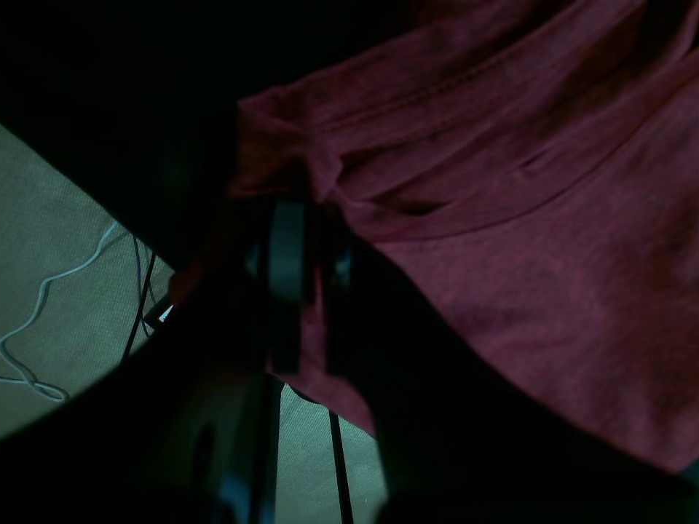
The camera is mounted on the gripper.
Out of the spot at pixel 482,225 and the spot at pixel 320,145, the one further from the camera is the spot at pixel 482,225.
